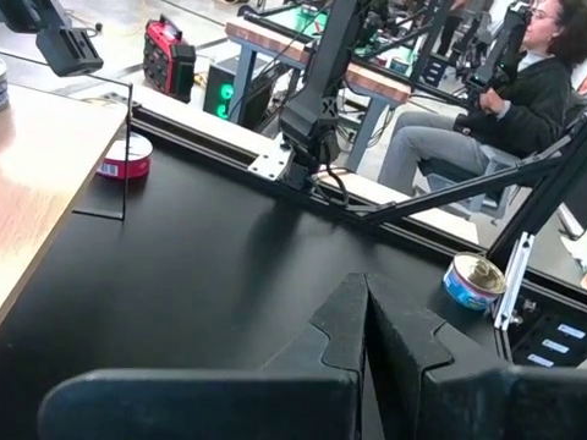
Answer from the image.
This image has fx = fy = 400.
Operator: From this photo, how wide is the gold-lidded can at (473, 279), in inches? A rough figure will do. Write numbers in words.
Robot: Three inches.
